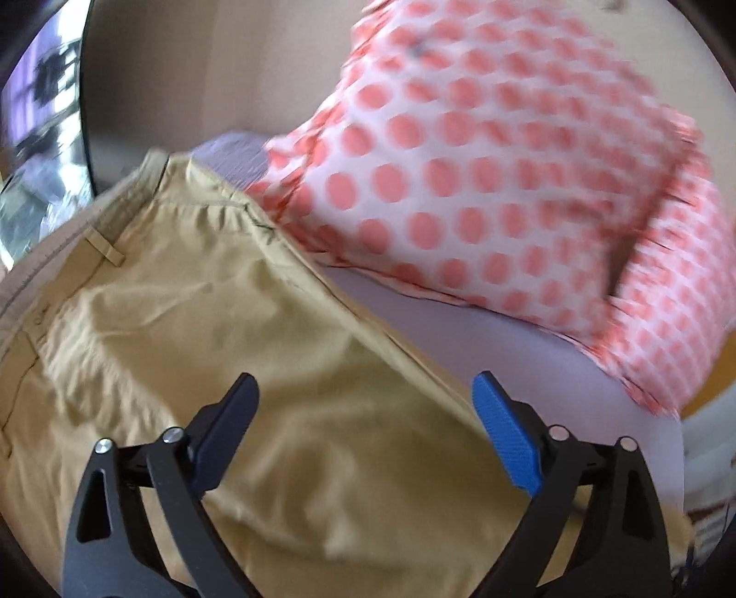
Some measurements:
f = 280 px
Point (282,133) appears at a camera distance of 36 cm.
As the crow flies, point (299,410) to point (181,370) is 8 cm.
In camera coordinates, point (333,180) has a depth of 20 cm.
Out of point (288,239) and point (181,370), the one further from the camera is point (288,239).
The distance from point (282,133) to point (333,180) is 25 cm.
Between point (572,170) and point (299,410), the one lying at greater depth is point (572,170).
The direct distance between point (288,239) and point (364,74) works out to 15 cm.
